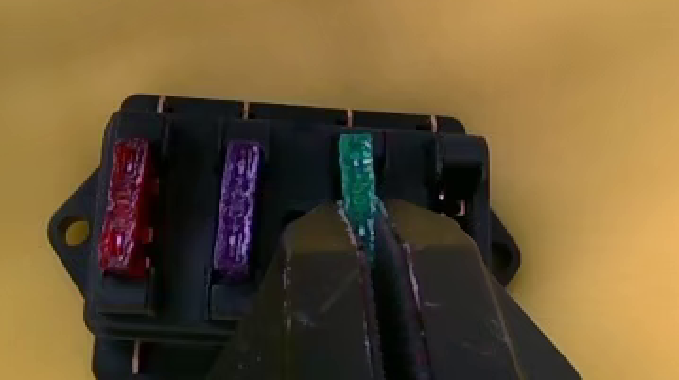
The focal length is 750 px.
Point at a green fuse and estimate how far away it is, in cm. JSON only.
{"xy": [352, 174], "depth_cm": 10.7}
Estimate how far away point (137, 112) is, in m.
0.124
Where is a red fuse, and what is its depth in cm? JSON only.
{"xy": [129, 207], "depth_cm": 11.3}
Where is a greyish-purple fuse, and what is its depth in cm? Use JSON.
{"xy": [241, 207], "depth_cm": 11.6}
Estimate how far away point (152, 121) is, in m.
0.122
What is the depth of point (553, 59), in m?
0.141
